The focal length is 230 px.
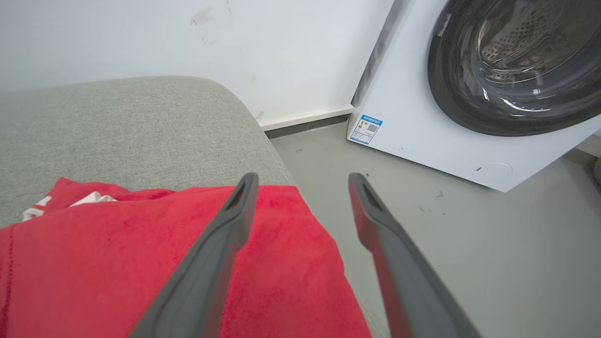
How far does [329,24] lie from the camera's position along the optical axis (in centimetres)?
58.6

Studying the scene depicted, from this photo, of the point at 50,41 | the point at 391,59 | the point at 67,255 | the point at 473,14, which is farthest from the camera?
the point at 391,59

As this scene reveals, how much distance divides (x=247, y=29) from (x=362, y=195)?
0.531 meters

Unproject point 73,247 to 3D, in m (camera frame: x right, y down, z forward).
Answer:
(-0.131, 0.048, 0.126)

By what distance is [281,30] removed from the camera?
0.535 metres

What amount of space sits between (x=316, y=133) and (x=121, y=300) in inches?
32.79

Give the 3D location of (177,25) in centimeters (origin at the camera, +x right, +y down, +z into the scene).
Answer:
(-23.1, -26.6, 42.5)

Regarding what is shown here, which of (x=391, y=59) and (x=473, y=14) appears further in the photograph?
(x=391, y=59)

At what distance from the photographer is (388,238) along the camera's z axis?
0.229ft

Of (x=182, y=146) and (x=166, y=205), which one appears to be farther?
(x=182, y=146)

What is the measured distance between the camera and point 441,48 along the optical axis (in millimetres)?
552

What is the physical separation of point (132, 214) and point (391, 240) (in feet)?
0.517

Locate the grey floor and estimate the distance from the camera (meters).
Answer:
(469,244), 0.653 meters

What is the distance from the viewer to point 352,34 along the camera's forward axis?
65.0 centimetres

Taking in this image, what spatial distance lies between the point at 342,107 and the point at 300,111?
19.9 centimetres

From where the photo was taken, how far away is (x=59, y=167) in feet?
0.599

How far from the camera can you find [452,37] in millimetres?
526

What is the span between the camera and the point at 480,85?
1.978 feet
